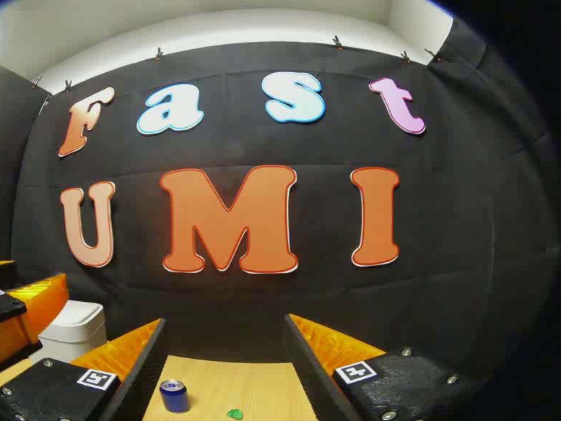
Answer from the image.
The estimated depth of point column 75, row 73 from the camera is 59.9 centimeters.
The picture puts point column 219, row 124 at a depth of 63.6 centimeters.
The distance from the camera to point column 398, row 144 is 68.7 centimeters.
